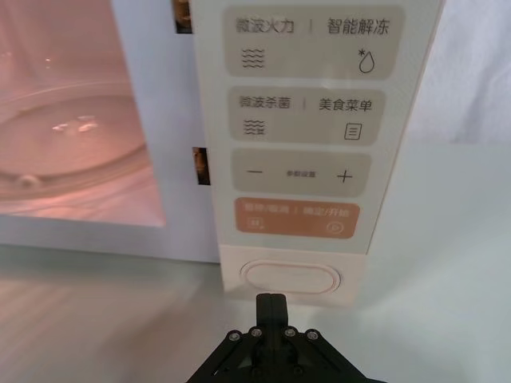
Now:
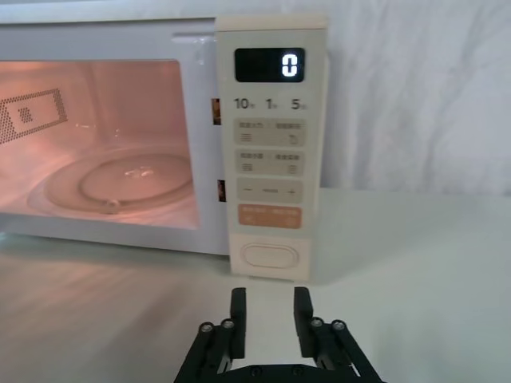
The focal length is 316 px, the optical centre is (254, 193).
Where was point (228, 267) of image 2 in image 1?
[219, 279]
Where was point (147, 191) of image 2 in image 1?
[85, 158]
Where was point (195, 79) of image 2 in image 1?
out of view
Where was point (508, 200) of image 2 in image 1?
out of view
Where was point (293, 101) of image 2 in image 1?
out of view
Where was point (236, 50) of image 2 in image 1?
out of view
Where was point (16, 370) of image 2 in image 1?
out of view
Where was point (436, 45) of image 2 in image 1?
out of view
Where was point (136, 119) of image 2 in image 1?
[72, 43]
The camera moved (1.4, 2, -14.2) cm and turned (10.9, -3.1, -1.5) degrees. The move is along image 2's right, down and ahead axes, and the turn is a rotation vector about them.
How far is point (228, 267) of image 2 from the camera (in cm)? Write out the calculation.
In image 1: (219, 279)
Lens distortion: small
Without the rotation = (219, 279) rotated by (-10.9, 3.1, 1.5) degrees = (231, 347)
Parallax in y = 347 - 267 = 80 px
Pixels from centre = 347 - 193 = 154 px
Depth = (focal length * move down - pixels from centre * move ahead) / parallax = (316 * 2 - 154 * (-14.2)) / 80 = (632 - (-2186.8)) / 80 = 2818.8 / 80 = 35.2 cm
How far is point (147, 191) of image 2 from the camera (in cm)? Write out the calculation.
In image 1: (85, 158)
Lens distortion: small
Without the rotation = (85, 158) rotated by (-10.9, 3.1, 1.5) degrees = (107, 214)
Parallax in x = 107 - 147 = -40 px
Pixels from centre = 107 - 254 = -147 px
Depth = (focal length * move right - pixels from centre * move ahead) / parallax = (316 * 1.4 - (-147) * (-14.2)) / (-40) = (442.4 - 2087.4) / (-40) = -1645 / (-40) = 41.1 cm
